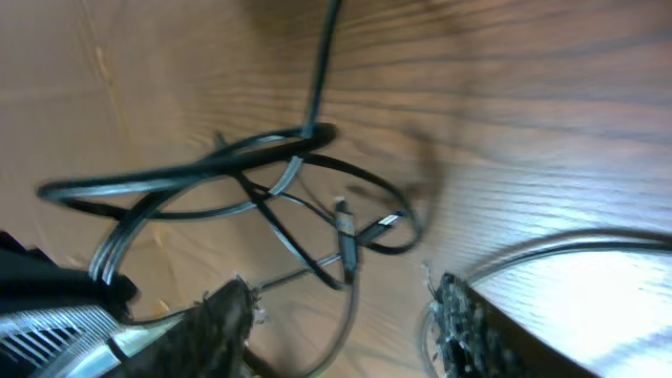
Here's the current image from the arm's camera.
### How far is the spot at 24,112 from where the picture was taken? Give it in inches.
27.0

### does the camera sit more than 10 inches from the spot at 395,65
Write 1 for yes and 0 for no.
0

### I want to know how far the spot at 263,284 is from the camera. Give it in inches.
18.6

